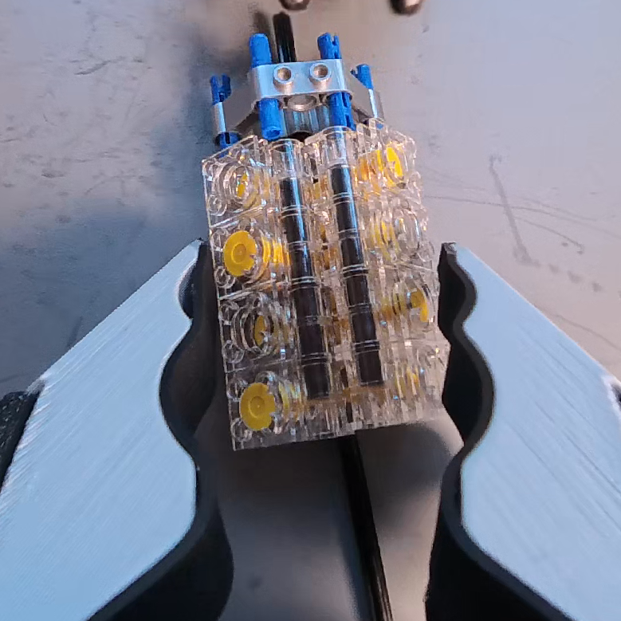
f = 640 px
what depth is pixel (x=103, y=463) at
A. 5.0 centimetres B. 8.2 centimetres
B. 8.2 centimetres

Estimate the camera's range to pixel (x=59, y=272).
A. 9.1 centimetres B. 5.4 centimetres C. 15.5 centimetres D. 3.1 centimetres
C. 15.5 centimetres

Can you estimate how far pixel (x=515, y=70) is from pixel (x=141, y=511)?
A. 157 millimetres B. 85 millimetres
A. 157 millimetres

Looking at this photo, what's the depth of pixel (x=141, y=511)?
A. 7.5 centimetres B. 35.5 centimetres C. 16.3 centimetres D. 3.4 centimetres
A. 7.5 centimetres

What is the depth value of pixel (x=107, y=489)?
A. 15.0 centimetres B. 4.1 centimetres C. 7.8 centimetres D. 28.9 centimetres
C. 7.8 centimetres

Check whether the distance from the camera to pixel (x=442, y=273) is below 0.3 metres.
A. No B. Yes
B. Yes

